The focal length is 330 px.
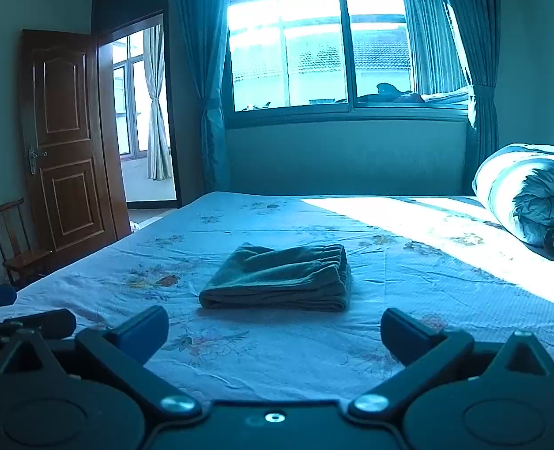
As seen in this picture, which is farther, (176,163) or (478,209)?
(176,163)

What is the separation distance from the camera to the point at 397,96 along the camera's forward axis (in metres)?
2.108

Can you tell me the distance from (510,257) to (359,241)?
0.452 m

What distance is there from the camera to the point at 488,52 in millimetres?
1479

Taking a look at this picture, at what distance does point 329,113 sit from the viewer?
2.004 m

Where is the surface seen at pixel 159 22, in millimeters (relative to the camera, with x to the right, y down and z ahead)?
(-958, -1658, 2199)

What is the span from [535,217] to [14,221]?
2.811 m

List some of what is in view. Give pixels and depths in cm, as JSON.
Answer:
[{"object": "open wooden door", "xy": [63, 144], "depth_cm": 210.5}, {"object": "chair", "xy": [14, 241], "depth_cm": 176.8}]

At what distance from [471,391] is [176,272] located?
86.9 centimetres

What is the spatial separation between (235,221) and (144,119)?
351.0 centimetres

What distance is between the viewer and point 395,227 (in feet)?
3.484

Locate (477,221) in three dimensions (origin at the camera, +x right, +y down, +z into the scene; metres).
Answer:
(0.734, -0.017, 1.048)

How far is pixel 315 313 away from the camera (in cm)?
60.9

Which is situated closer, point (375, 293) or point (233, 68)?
point (375, 293)

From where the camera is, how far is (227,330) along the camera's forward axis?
1.860ft

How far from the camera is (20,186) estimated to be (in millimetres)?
1828

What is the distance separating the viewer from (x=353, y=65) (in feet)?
6.250

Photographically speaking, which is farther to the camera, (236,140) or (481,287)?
(236,140)
